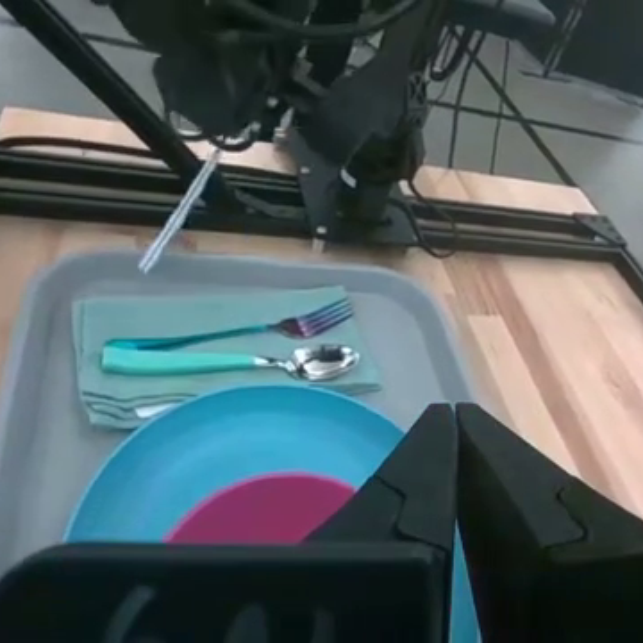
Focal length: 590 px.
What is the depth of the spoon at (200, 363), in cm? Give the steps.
Actual size ≈ 19.7 cm
Opposite edges: (100, 363), (356, 363)
Apparent size = 356 − 100 = 256 px
Distance = focal length × actual size ÷ apparent size = 590 × 19.7 ÷ 256 = 45.4 cm
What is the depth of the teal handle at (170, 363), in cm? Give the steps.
Actual size ≈ 10.7 cm
Opposite edges: (102, 360), (250, 368)
Apparent size = √((250 − 102)² + (368 − 360)²) = 148 px
Distance = focal length × actual size ÷ apparent size = 590 × 10.7 ÷ 148 = 42.7 cm
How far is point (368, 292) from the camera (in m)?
0.582
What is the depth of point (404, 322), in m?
0.567
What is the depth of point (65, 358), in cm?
42.9
